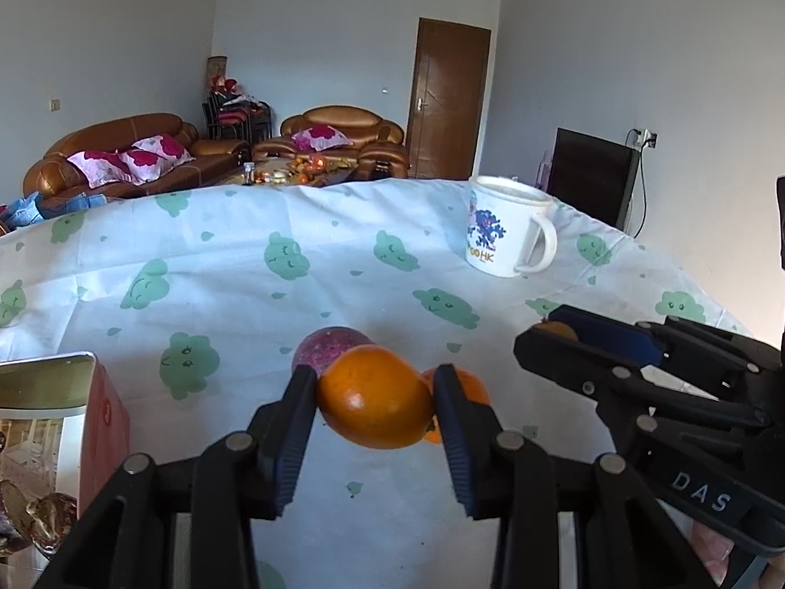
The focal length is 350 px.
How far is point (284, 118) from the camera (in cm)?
389.0
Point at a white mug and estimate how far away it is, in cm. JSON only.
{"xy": [507, 217], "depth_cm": 34.3}
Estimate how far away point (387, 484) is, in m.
0.159
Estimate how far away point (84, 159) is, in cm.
162.1
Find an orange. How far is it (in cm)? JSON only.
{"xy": [373, 399], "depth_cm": 10.4}
